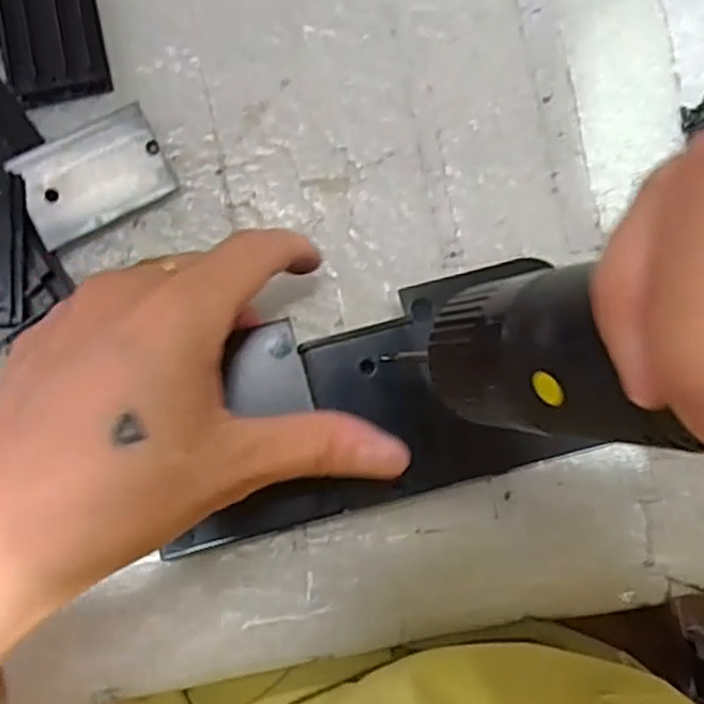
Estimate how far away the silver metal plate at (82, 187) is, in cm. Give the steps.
Edge pixels: (26, 210), (160, 143)
Physical span ≈ 5.6 cm
Apparent span = sqrt((160 - 26)^2 + (210 - 143)^2) = 150 px
Focal length ≈ 740 px
Distance = focal length * physical span / apparent span = 740 * 5.6 / 150 = 27.6 cm
